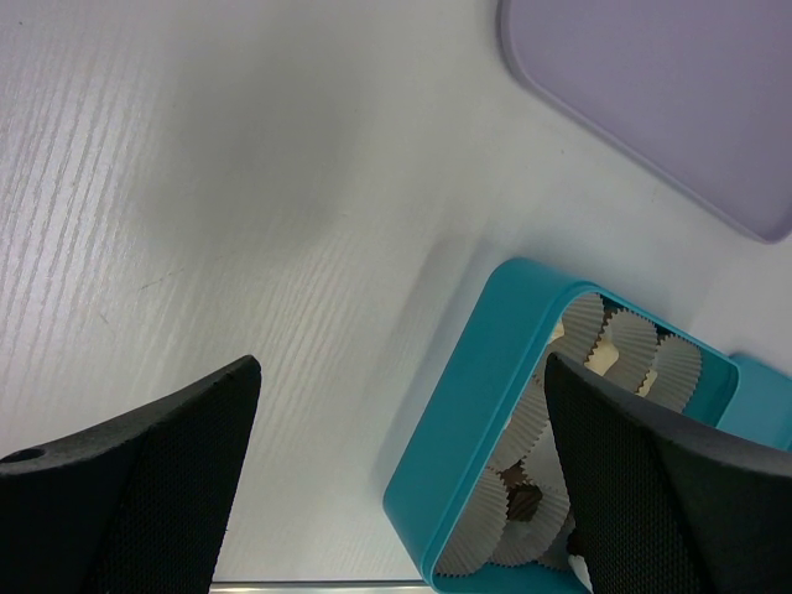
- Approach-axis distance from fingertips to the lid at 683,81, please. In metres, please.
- 0.209 metres
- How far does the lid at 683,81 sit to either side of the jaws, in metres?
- 0.174 metres to the right
